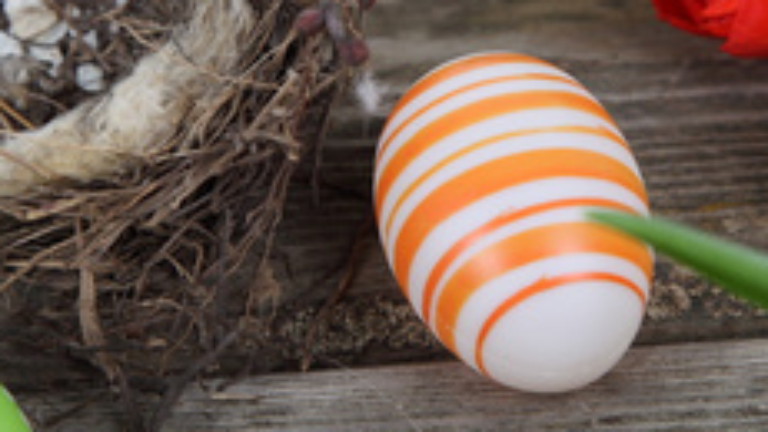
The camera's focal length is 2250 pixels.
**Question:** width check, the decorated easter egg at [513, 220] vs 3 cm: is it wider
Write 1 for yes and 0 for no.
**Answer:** 1

